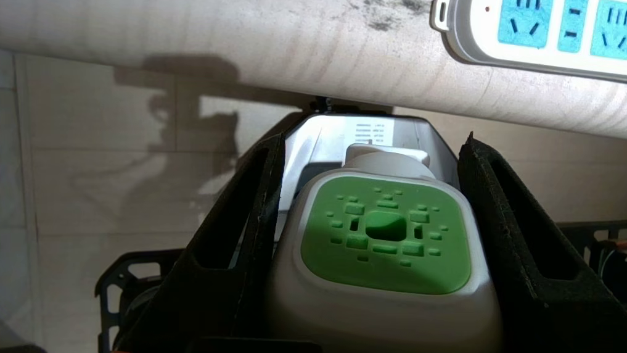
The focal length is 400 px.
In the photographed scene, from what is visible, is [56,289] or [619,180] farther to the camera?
[619,180]

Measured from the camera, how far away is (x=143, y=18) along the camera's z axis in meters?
0.21

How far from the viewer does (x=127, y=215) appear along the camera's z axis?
3.152 feet

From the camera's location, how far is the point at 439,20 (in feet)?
0.78

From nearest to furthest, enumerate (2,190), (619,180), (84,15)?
(84,15), (2,190), (619,180)

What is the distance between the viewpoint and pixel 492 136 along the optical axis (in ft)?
3.54

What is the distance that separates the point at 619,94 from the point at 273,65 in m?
0.26

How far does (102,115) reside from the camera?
898mm

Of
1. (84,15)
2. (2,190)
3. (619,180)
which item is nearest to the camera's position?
(84,15)

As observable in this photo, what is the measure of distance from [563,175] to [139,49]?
4.100ft

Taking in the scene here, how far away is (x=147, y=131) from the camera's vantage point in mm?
923

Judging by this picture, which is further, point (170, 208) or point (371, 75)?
point (170, 208)

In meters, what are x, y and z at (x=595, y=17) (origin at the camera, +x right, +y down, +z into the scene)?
(0.172, -0.097, 0.229)

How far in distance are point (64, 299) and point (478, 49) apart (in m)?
1.08

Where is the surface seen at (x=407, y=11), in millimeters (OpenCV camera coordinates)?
(57, -101, 238)

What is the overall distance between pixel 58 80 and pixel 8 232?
0.36m

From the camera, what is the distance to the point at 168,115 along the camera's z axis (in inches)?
36.24

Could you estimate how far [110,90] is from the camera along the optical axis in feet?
2.92

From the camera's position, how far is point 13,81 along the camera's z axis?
2.805 ft

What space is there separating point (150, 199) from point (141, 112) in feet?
0.66

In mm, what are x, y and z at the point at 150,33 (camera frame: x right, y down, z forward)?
(-88, -78, 219)

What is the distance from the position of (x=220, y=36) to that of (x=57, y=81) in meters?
0.82

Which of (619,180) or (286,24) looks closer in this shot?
(286,24)
